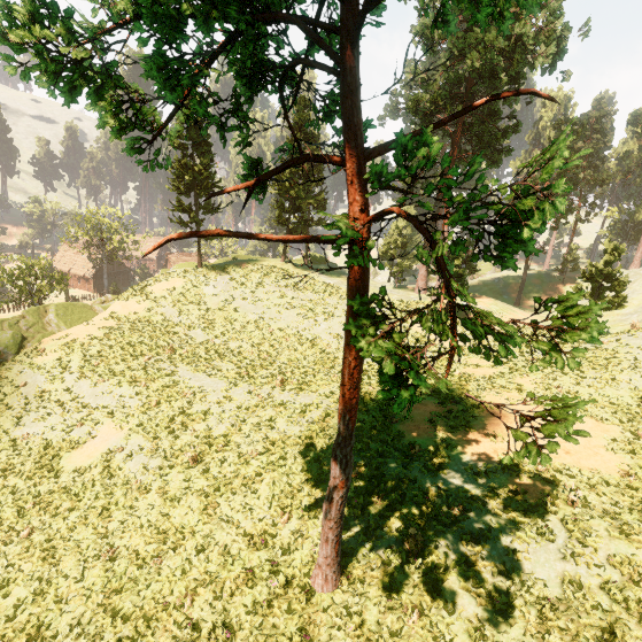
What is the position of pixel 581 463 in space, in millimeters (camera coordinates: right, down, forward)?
(10357, 5687, 14204)

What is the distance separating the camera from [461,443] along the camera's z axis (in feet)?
51.2

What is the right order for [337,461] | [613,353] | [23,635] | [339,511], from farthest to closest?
[613,353]
[23,635]
[339,511]
[337,461]

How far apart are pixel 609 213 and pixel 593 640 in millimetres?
71876

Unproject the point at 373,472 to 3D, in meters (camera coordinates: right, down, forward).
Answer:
(2.09, 6.03, 14.37)

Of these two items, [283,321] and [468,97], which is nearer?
[283,321]

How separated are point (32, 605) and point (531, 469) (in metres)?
17.6

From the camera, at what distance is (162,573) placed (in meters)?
12.0

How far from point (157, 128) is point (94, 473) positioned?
16.4 m

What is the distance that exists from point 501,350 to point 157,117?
764 centimetres

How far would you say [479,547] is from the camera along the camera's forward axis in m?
10.8

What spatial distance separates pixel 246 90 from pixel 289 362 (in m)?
20.4

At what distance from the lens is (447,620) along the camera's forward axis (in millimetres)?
9273

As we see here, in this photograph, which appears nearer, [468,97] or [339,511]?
[339,511]

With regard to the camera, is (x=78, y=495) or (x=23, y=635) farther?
(x=78, y=495)

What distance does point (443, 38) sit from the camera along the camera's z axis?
3238 centimetres

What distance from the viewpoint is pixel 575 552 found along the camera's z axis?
10055mm

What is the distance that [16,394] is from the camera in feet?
71.2

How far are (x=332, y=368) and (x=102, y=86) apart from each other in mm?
21446

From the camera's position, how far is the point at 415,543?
438 inches

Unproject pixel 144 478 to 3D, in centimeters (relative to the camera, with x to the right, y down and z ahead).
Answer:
(-778, 696, 1623)

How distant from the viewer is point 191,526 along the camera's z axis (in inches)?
530

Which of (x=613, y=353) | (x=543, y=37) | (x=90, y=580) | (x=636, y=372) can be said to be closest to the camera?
(x=90, y=580)
